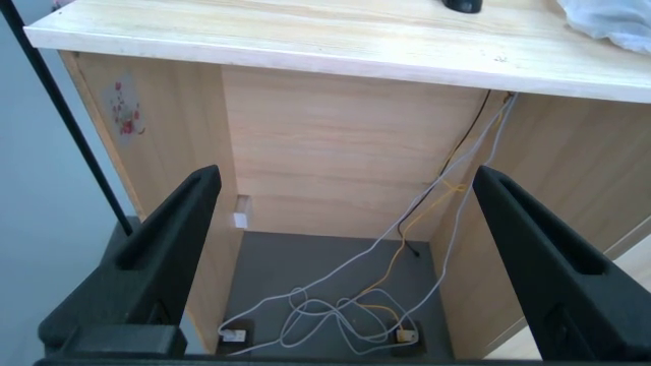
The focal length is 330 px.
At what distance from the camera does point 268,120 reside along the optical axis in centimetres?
94.9

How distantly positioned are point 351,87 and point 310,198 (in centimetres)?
44.7

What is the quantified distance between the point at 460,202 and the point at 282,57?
95.6 cm

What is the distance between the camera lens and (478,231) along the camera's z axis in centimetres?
98.7

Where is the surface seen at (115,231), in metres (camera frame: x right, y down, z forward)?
(-0.764, 0.154, 1.226)

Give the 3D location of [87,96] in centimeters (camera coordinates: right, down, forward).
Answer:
(-23.6, -9.3, 33.4)

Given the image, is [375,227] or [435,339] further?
[375,227]

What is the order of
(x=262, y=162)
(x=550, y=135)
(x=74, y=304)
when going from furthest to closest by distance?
(x=262, y=162)
(x=550, y=135)
(x=74, y=304)

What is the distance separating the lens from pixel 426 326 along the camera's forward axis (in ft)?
3.742

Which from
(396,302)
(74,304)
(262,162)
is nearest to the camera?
(74,304)

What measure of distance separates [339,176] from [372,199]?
16.5 cm

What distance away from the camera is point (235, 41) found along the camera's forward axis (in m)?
0.291

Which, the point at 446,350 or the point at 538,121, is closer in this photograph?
the point at 538,121

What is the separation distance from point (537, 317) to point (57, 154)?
1332 mm

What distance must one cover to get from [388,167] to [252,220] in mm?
549

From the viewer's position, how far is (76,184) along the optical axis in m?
1.104

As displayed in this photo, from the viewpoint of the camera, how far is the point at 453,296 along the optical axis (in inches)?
43.96

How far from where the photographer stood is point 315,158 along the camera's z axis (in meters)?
1.049

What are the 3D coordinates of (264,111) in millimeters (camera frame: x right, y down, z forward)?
(-166, -214, 930)

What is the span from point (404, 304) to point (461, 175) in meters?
0.486

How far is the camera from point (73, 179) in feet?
3.596

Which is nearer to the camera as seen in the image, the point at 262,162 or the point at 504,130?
the point at 504,130

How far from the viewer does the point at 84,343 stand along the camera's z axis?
0.211 feet
